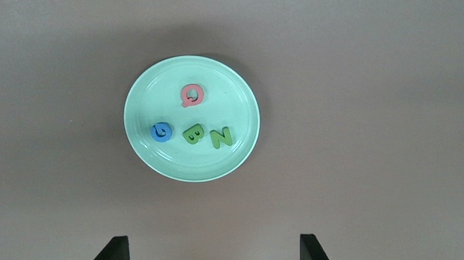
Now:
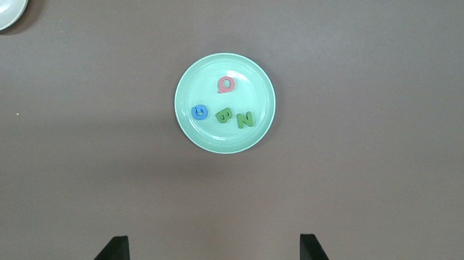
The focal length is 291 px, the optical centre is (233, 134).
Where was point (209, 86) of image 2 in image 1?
[169, 98]
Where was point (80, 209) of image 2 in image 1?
[34, 247]
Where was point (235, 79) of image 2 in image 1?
[203, 87]
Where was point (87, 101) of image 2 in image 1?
[10, 128]
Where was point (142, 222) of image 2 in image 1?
hidden
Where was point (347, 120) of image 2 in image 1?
[352, 128]
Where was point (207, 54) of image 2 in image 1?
[161, 56]
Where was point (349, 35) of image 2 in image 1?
[359, 16]
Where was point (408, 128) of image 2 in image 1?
[427, 132]
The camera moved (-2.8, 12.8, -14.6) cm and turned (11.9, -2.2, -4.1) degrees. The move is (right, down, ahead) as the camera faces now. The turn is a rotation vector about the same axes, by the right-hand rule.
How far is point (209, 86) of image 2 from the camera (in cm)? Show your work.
Match in image 1: (169, 98)
Lens distortion: small
Corrected for the turn = (169, 98) rotated by (-11.9, 2.2, 4.1) degrees = (182, 155)
Parallax in y = 155 - 86 = 69 px
Pixels from centre = 155 - 134 = 21 px
Depth = (focal length * move down - pixels from centre * move ahead) / parallax = (291 * 12.8 - 21 * (-14.6)) / 69 = (3724.8 - (-306.6)) / 69 = 4031.4 / 69 = 58.4 cm
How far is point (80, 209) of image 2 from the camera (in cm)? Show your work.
Match in image 1: (34, 247)
Lens distortion: small
Corrected for the turn = (34, 247) rotated by (-11.9, 2.2, 4.1) degrees = (20, 303)
Parallax in y = 303 - 209 = 94 px
Pixels from centre = 303 - 134 = 169 px
Depth = (focal length * move down - pixels from centre * move ahead) / parallax = (291 * 12.8 - 169 * (-14.6)) / 94 = (3724.8 - (-2467.4)) / 94 = 6192.2 / 94 = 65.9 cm
